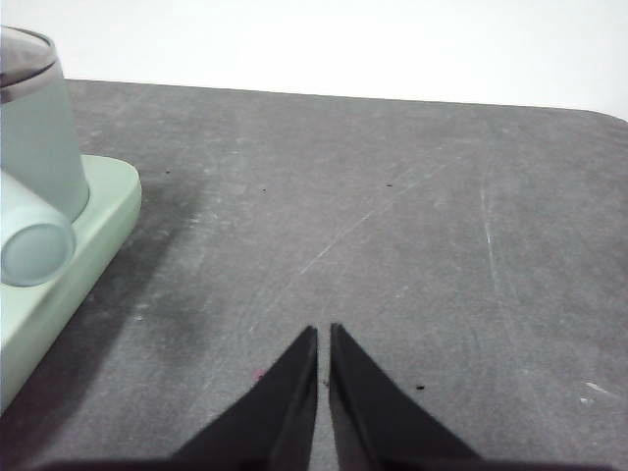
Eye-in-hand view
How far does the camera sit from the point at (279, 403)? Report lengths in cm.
about 8.1cm

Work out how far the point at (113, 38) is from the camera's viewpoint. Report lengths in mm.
about 656mm

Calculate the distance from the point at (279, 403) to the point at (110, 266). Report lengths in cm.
about 27.9cm

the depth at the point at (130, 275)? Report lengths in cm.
about 31.5cm

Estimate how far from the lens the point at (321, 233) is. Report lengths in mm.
about 372mm

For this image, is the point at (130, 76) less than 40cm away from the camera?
no

